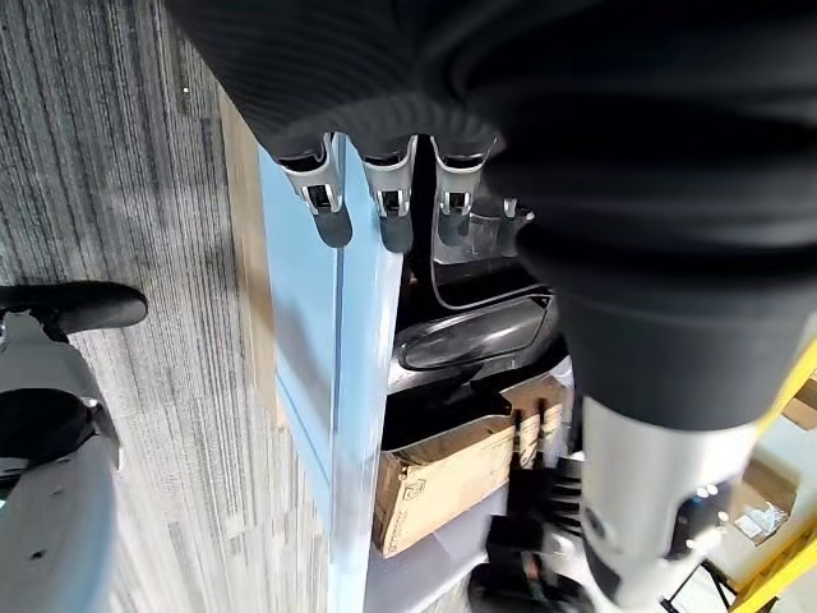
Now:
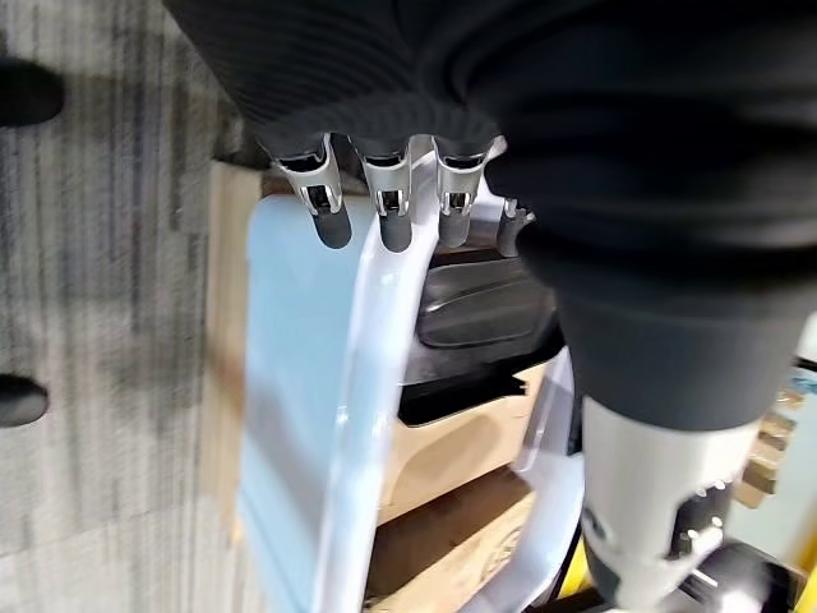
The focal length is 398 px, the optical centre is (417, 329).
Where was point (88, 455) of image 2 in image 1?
[140, 345]
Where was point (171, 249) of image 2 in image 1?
[185, 137]
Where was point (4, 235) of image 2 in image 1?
[14, 123]
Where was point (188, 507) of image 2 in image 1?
[240, 394]
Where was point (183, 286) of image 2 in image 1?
[202, 178]
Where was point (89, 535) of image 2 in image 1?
[153, 414]
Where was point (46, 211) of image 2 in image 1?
[49, 94]
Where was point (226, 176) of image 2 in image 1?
hidden
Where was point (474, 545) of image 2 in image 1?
[494, 451]
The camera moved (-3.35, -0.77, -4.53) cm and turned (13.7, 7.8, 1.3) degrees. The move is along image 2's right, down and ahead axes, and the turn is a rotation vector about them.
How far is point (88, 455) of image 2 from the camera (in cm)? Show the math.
Match in image 1: (140, 345)
Lens distortion: small
With the camera's turn undone = (140, 345) rotated by (-13.7, -7.8, -1.3) degrees = (37, 459)
Shift in x = 37 - 88 = -51 px
Pixels from centre = 37 - 417 = -380 px
Depth = (focal length · move right - pixels from centre · move ahead) / shift = (398 · (-3.35) - (-380) · (-4.53)) / (-51) = (-1333.3 - 1721.4) / (-51) = -3054.7 / (-51) = 59.9 cm
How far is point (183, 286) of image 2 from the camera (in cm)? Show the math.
Match in image 1: (202, 178)
Lens distortion: small
With the camera's turn undone = (202, 178) rotated by (-13.7, -7.8, -1.3) degrees = (139, 277)
Shift in x = 139 - 183 = -44 px
Pixels from centre = 139 - 417 = -278 px
Depth = (focal length · move right - pixels from centre · move ahead) / shift = (398 · (-3.35) - (-278) · (-4.53)) / (-44) = (-1333.3 - 1259.34) / (-44) = -2592.64 / (-44) = 58.9 cm
